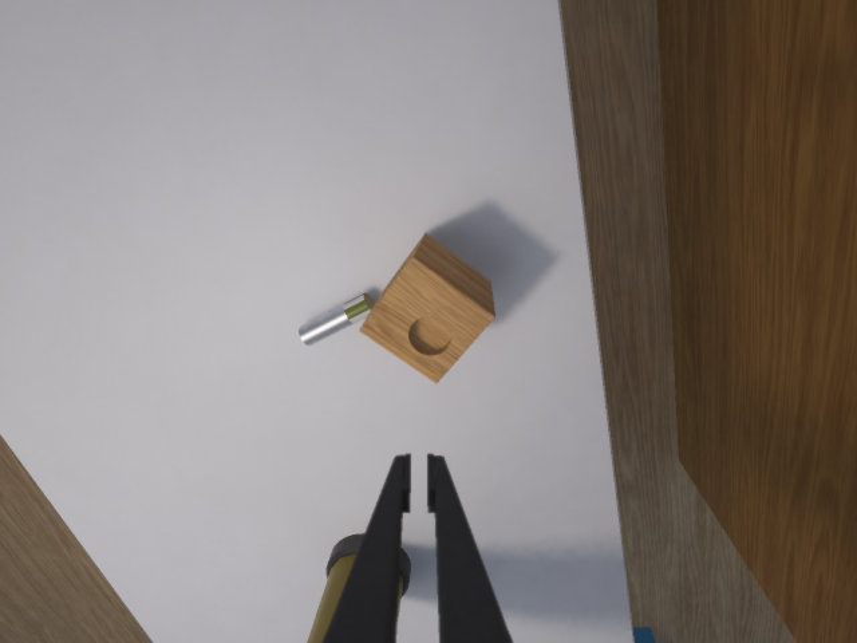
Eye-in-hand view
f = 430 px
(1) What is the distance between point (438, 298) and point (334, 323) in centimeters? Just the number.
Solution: 11.3
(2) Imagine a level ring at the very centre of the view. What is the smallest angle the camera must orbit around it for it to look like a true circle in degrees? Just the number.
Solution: 23
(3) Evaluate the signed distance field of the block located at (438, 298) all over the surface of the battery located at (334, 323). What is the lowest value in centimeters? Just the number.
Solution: 0.8
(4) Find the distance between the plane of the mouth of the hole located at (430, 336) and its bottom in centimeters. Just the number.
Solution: 0.8
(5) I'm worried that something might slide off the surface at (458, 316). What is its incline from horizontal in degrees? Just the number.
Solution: 0
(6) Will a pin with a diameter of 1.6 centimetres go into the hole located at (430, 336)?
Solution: yes
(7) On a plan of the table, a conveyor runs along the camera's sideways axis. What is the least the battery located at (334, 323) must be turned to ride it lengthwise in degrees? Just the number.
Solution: 29
